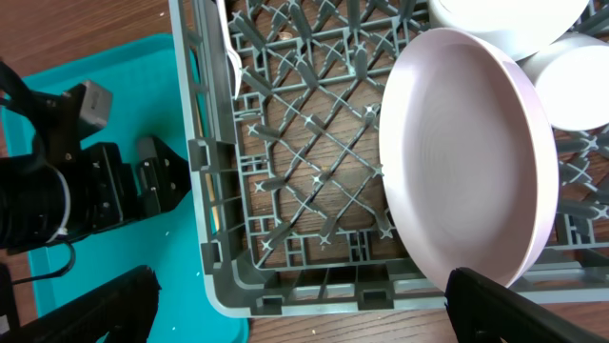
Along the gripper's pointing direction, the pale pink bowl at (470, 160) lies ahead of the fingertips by 128 millimetres.
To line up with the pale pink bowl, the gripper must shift right.
